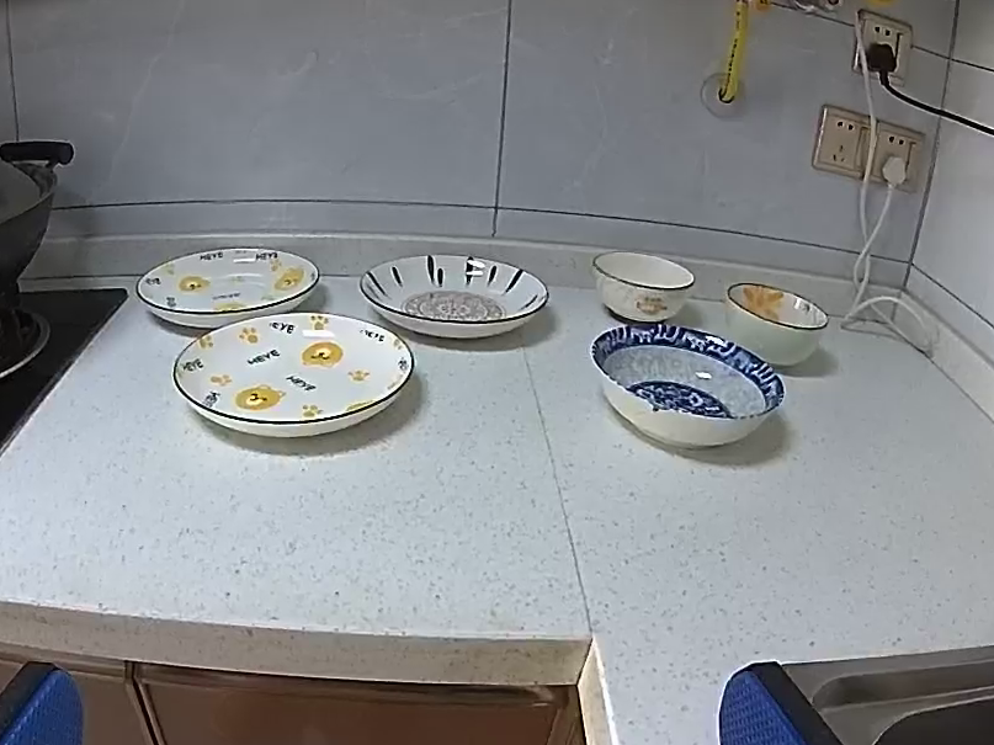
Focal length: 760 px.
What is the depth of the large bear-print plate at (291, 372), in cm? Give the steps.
Real size ≈ 20.8 cm
Edge pixels: (171, 375), (413, 375)
Apparent size = 413 - 171 = 242 px
Distance from the camera = focal length * real size / apparent size = 760 * 20.8 / 242 = 65.3 cm
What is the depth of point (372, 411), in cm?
59.7
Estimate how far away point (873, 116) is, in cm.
74.8
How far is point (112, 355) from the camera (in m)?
0.708
